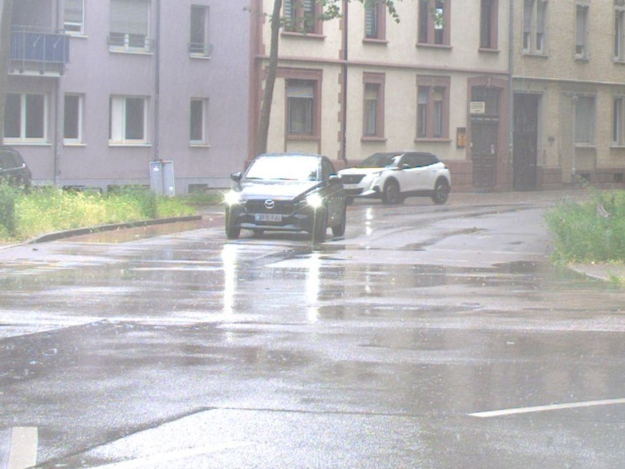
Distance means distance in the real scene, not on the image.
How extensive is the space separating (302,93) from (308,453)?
63.5 meters

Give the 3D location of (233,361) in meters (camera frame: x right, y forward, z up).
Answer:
(-0.51, 15.08, -0.81)

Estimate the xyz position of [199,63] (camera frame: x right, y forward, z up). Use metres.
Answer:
(-3.39, 70.00, 5.10)

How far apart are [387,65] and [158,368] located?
212ft

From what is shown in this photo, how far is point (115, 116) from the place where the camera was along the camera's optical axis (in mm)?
66843

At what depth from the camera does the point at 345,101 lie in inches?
3001

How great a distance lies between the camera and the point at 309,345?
16113mm

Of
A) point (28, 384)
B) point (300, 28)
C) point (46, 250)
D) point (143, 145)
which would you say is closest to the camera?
point (28, 384)

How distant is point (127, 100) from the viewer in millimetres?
67197

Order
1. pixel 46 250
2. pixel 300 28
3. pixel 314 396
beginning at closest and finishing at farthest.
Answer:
pixel 314 396
pixel 46 250
pixel 300 28

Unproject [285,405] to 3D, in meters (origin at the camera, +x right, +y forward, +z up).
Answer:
(-0.14, 12.66, -0.92)

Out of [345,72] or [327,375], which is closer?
[327,375]

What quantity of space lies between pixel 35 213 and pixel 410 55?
148ft

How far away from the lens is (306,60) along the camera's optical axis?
2931 inches

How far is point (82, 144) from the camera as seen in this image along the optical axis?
65.7 meters

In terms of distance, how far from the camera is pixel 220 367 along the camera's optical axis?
569 inches

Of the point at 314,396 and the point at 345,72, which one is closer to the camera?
the point at 314,396

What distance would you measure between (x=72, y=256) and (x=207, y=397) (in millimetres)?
17789

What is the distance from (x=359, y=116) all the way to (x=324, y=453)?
66.2m

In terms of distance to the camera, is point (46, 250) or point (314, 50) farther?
point (314, 50)

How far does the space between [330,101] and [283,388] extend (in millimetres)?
63129

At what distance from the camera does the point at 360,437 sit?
38.2 feet

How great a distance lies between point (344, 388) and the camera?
43.8ft
